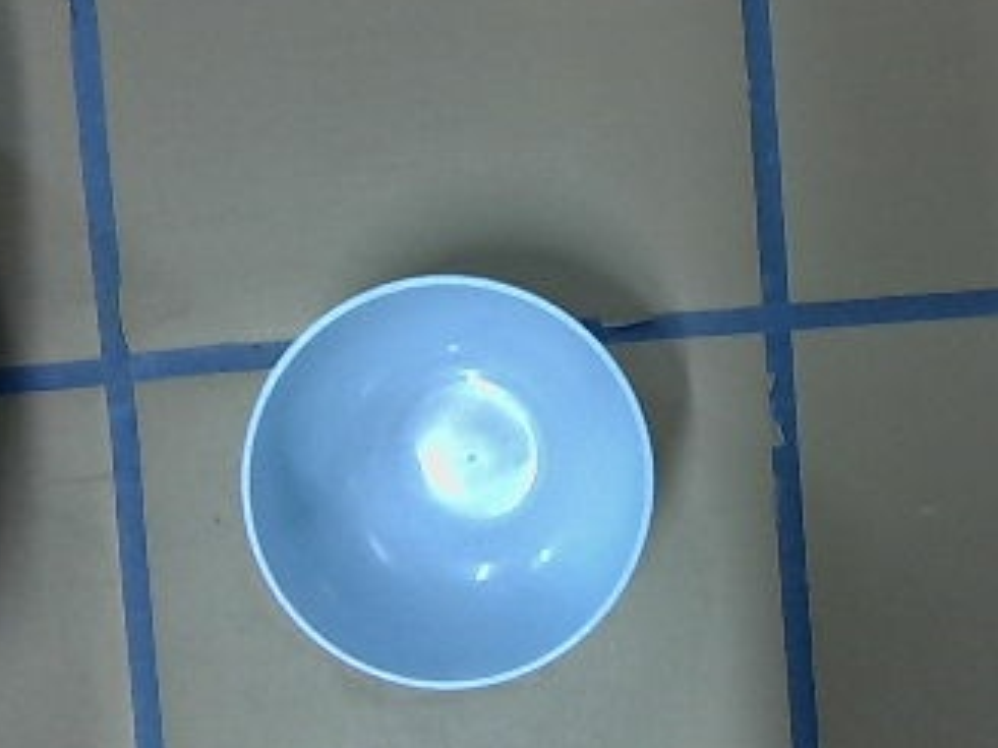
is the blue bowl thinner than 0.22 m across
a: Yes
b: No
a
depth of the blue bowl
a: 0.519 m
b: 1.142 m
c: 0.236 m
a
